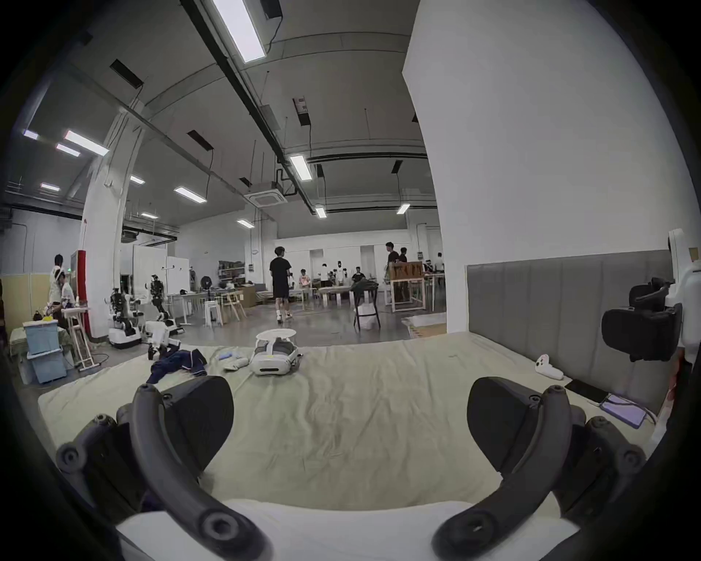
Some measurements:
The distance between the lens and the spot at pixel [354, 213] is 25.5 feet.
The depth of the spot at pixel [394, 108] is 14.1 feet.
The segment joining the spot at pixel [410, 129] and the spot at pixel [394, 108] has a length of 3.3 feet.
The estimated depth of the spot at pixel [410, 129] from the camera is 16.7 feet.
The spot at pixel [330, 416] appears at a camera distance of 1.5 feet.
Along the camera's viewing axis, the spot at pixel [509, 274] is 2.3 feet out.
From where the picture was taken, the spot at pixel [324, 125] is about 15.9 feet away.
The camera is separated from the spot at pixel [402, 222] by 25.6 feet.
